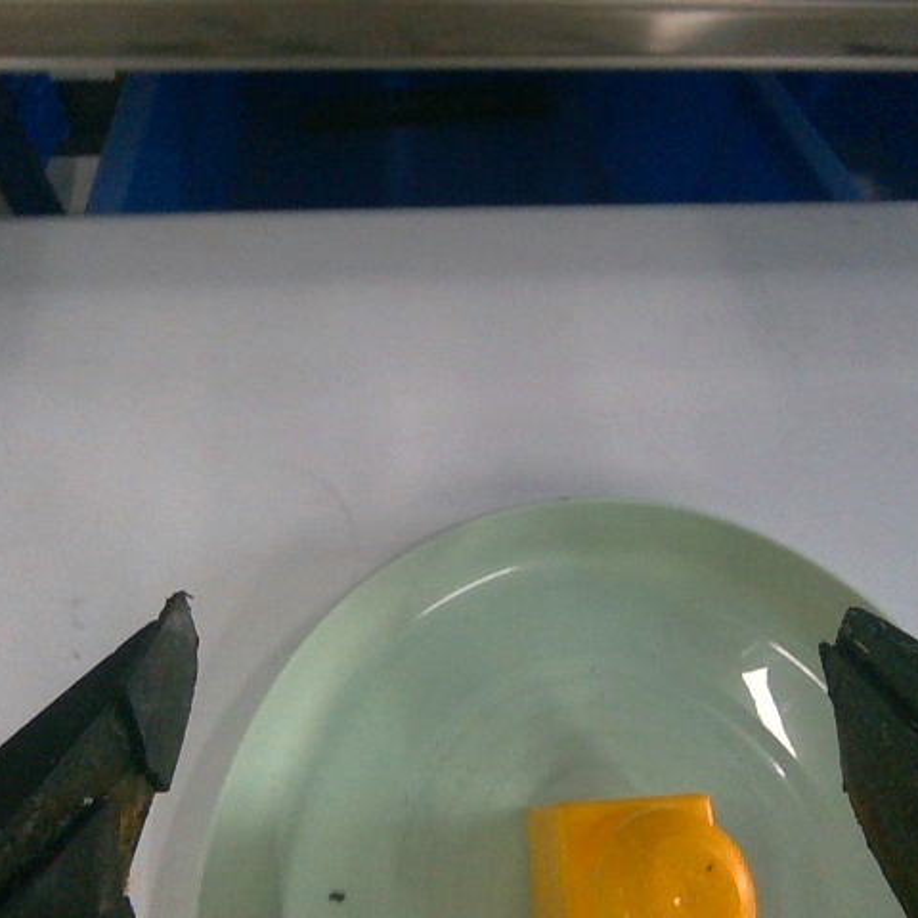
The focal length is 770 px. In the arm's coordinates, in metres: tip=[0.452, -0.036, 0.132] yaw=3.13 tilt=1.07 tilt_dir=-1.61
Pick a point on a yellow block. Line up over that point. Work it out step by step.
Yellow block: at (643, 855)
Going straight down, the gripper lands at: (458, 772)
Error right in the image ≈ 0.025 m
Error up in the image ≈ -0.022 m
Image right, in the arm's axes = (cos(yaw), sin(yaw)) = (cos(3.13), sin(3.13)) = (-1.000, 0.012)
Image up, in the arm's axes = (-sin(yaw), cos(yaw)) = (-0.012, -1.000)
Move = error right * image right + error up * image up = 0.025 * (-1.000, 0.012) + (-0.022) * (-0.012, -1.000) = (-0.025, 0.022) m
Target = tip + move = (0.452, -0.036) + (-0.025, 0.022) = (0.427, -0.014) m
Length of the move = sqrt((-0.025)^2 + 0.022^2) = 0.033 m
Lined up already (within 0.02 m)? 0.033 >= 0.02, so no
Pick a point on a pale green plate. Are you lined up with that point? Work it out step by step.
Pale green plate: at (559, 651)
Going straight down, the gripper lands at: (458, 772)
Error right in the image ≈ 0.026 m
Error up in the image ≈ 0.028 m
Image right, in the arm's axes = (cos(yaw), sin(yaw)) = (cos(3.13), sin(3.13)) = (-1.000, 0.012)
Image up, in the arm's axes = (-sin(yaw), cos(yaw)) = (-0.012, -1.000)
Move = error right * image right + error up * image up = 0.026 * (-1.000, 0.012) + 0.028 * (-0.012, -1.000) = (-0.026, -0.028) m
Target = tip + move = (0.452, -0.036) + (-0.026, -0.028) = (0.426, -0.064) m
Length of the move = sqrt((-0.026)^2 + (-0.028)^2) = 0.038 m
Lined up (within 0.02 m)? 0.038 >= 0.02, so no
